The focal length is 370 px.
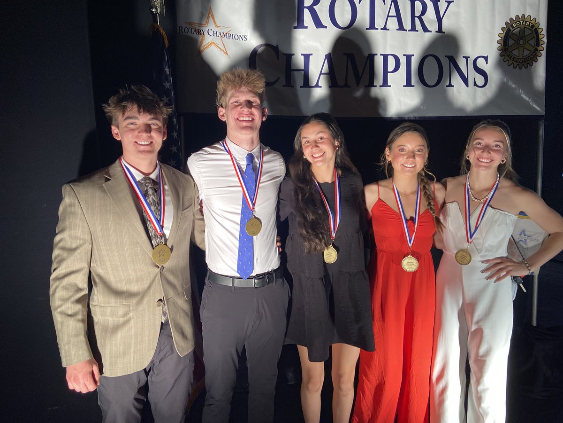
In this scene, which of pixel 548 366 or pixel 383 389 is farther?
pixel 548 366

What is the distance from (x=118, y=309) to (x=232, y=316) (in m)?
0.69

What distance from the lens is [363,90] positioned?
3.48 m

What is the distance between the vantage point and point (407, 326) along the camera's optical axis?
107 inches

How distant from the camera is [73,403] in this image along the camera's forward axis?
2645 millimetres

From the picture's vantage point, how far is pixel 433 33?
3494 millimetres

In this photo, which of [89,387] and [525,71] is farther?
[525,71]

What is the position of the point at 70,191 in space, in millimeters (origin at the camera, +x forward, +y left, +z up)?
(1938, 1107, 105)

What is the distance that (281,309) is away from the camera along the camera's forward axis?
2.51m

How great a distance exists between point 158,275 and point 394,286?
1.61 meters

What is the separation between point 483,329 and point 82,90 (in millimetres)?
3163

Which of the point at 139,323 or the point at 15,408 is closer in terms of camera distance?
the point at 139,323

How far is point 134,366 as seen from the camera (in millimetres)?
2057

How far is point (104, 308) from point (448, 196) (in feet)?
8.29

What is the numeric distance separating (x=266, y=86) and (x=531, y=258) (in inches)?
103

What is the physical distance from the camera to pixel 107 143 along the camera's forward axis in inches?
103

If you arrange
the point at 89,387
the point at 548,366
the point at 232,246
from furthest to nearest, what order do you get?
the point at 548,366 > the point at 232,246 > the point at 89,387

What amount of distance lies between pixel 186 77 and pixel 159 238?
177 centimetres

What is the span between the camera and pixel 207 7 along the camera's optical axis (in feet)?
10.4

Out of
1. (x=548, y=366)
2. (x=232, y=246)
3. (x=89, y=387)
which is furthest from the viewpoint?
(x=548, y=366)

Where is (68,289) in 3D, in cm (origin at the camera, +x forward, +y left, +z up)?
(193, 111, -41)

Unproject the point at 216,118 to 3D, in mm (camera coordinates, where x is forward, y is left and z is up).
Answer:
(3459, 609, 868)

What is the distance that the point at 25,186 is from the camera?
2.40m
